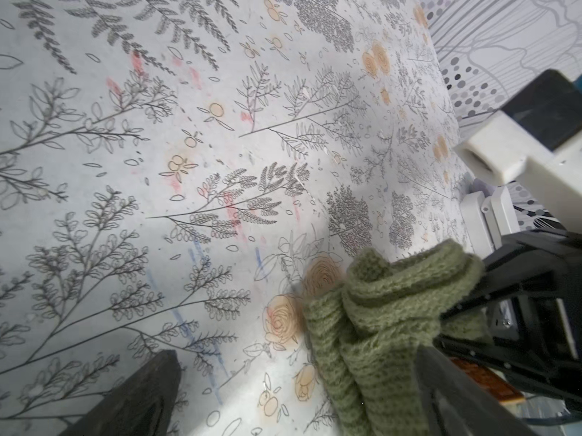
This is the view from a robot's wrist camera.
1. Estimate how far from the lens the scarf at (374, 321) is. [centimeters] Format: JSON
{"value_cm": 12.5}
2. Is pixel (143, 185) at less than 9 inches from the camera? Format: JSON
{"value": true}
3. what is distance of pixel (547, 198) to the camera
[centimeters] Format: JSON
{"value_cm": 13.5}
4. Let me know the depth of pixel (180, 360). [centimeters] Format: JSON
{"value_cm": 11.0}
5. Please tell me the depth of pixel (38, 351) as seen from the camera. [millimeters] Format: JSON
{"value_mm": 84}
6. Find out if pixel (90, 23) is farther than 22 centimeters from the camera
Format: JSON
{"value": false}
